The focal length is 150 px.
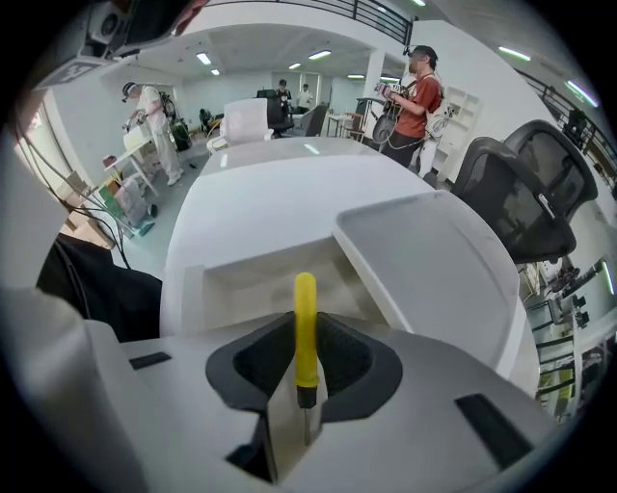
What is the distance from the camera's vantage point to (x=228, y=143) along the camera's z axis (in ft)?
3.489

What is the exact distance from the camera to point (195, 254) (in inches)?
7.17

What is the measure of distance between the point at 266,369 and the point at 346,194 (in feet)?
0.974

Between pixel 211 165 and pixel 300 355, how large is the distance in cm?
51.0

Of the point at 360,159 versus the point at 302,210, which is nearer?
the point at 302,210

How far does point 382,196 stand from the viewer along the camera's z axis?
29.3 centimetres

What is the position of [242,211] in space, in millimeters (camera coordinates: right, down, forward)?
(-115, -57, 237)

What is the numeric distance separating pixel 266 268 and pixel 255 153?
40.8cm

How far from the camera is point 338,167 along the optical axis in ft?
1.202

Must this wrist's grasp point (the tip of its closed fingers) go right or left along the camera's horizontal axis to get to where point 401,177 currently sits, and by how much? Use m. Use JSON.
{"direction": "right", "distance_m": 0.289}

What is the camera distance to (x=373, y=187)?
1.029 ft

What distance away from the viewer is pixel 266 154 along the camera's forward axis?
1.325 ft

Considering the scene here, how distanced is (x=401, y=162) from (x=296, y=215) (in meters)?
1.425

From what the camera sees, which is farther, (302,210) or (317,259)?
(302,210)

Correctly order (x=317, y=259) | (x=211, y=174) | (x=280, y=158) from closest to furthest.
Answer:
1. (x=317, y=259)
2. (x=211, y=174)
3. (x=280, y=158)

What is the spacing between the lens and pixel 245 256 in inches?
7.23

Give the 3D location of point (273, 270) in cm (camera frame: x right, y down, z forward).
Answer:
(-4.7, 3.5, 18.9)

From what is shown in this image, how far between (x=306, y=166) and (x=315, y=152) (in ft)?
0.411

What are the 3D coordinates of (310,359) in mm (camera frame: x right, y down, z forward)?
(2, 87, 92)

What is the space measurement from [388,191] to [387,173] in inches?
4.41

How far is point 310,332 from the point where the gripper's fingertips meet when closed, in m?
0.018

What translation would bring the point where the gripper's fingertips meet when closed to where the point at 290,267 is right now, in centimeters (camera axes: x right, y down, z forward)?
(-1.8, -2.1, 8.8)

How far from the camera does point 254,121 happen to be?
3.271 feet

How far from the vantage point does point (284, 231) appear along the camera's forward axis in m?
0.213

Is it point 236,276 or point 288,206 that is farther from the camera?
point 288,206

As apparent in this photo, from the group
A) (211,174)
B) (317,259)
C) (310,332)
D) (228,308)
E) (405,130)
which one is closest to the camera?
(310,332)

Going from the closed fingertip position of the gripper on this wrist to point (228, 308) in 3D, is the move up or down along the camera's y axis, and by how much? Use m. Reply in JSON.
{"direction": "down", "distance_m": 0.026}
